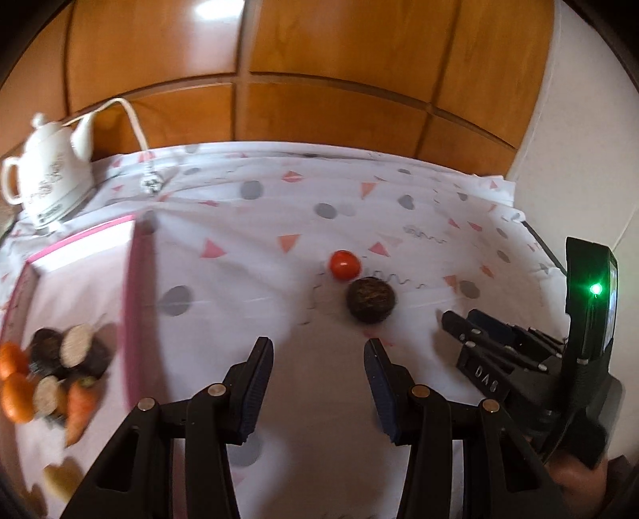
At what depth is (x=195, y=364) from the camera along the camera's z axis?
5.76 inches

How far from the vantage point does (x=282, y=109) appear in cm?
36.3

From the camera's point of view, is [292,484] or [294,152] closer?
[292,484]

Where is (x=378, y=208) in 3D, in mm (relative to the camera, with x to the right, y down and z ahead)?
(87, -99, 334)

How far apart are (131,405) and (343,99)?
508 millimetres

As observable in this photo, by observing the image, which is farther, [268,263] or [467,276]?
[467,276]

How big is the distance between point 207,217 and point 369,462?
27.4cm

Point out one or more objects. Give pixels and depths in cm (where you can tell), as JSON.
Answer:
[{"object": "white teapot", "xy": [48, 172]}, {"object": "carrot", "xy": [80, 407]}, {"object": "pink tray", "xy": [134, 304], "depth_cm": 15.2}]

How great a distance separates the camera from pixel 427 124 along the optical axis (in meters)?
0.417

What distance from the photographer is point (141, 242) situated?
0.207 m

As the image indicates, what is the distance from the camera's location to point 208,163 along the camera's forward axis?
35.5 centimetres

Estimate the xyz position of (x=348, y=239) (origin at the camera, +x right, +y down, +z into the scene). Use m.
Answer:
(0.035, -0.044, 0.274)

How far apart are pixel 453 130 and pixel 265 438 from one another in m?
0.639

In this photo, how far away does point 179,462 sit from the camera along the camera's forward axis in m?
0.100

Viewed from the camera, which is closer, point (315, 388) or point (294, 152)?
point (315, 388)

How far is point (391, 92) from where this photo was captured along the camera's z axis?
359 mm

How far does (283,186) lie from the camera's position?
303 millimetres

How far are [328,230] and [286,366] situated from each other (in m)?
0.168
